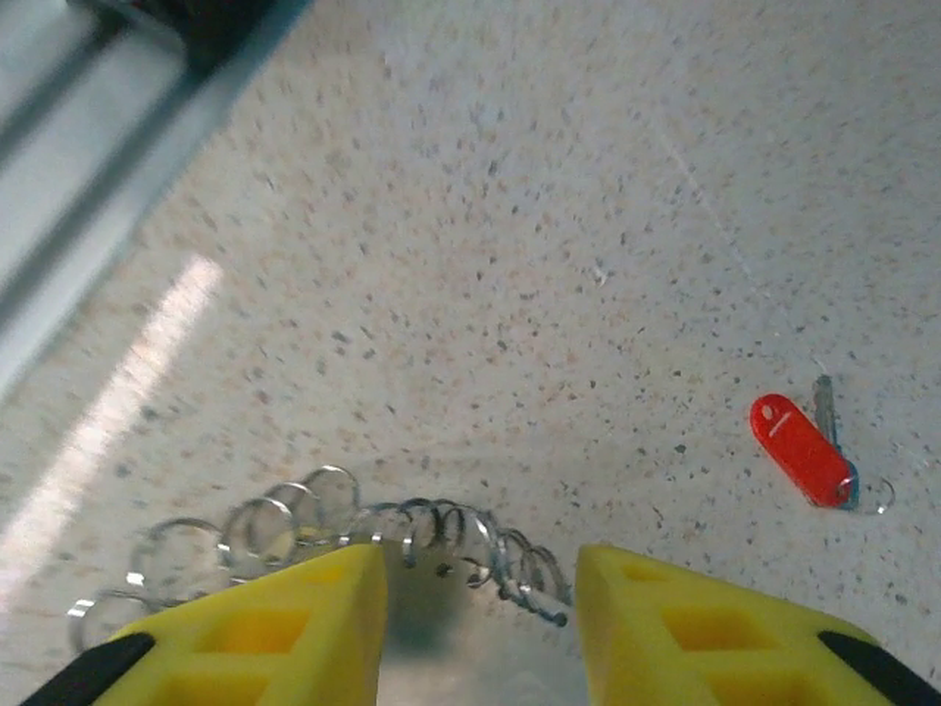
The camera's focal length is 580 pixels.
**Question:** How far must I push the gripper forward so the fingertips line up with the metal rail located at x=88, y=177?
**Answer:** about 11.1 centimetres

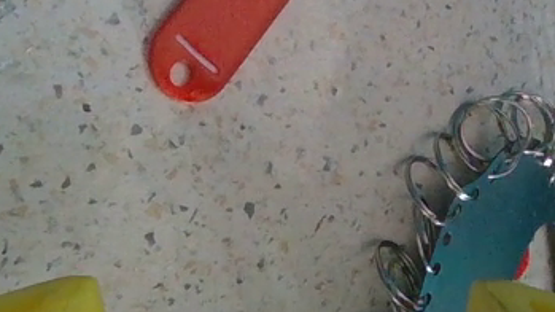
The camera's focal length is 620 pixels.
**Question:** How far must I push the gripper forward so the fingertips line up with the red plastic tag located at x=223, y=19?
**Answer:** about 7.3 centimetres

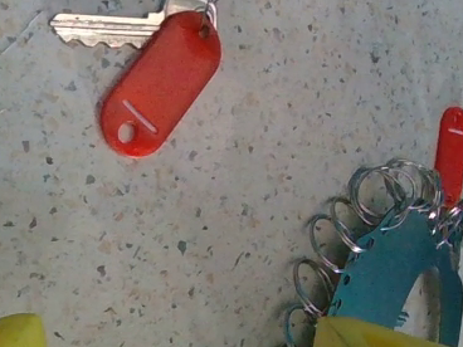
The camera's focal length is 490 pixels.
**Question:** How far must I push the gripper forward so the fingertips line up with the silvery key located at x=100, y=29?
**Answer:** about 6.6 centimetres

